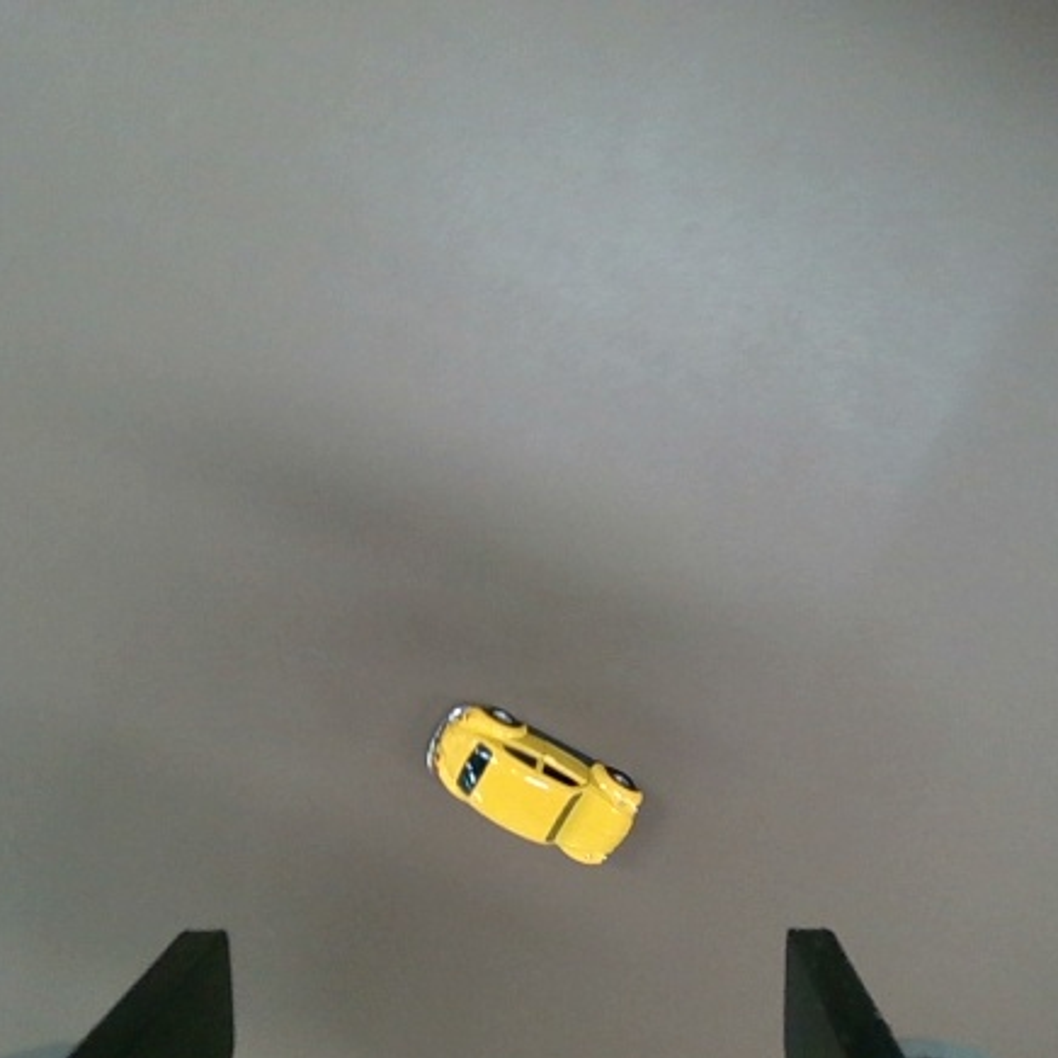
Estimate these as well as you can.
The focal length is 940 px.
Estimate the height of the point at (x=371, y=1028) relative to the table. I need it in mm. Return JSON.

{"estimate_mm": 0}

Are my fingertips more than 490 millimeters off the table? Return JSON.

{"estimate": false}

